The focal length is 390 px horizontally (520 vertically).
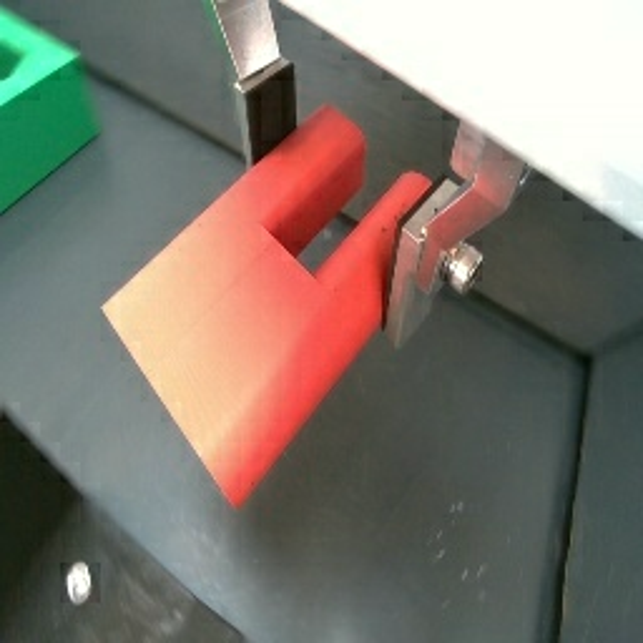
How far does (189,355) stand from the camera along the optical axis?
4.48 inches

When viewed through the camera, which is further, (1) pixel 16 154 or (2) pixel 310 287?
(1) pixel 16 154

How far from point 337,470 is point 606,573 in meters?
0.128

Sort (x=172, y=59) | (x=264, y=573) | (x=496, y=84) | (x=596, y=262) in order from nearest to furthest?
1. (x=496, y=84)
2. (x=264, y=573)
3. (x=596, y=262)
4. (x=172, y=59)

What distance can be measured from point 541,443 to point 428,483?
7.3 centimetres

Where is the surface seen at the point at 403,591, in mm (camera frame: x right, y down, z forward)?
(43, 98, 188)

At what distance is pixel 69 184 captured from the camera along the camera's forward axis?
0.299 m

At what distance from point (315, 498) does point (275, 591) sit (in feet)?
0.126

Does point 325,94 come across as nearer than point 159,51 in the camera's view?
Yes

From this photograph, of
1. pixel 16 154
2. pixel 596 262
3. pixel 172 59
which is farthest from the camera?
pixel 172 59

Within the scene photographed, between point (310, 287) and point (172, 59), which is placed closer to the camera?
point (310, 287)

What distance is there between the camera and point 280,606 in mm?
182

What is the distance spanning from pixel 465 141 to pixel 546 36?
39 millimetres

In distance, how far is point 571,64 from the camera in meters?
0.062

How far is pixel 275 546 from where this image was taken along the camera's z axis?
19.3 centimetres

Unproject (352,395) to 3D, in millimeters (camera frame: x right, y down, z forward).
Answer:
(23, 33, 234)

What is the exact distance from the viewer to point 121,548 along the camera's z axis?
0.182 metres

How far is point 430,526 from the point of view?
20.2 centimetres

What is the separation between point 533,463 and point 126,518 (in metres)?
0.221

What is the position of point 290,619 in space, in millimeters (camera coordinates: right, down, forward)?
(-11, 103, 180)

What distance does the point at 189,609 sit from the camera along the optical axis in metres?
0.172

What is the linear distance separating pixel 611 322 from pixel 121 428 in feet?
0.964

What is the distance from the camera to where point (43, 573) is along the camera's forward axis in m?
0.175
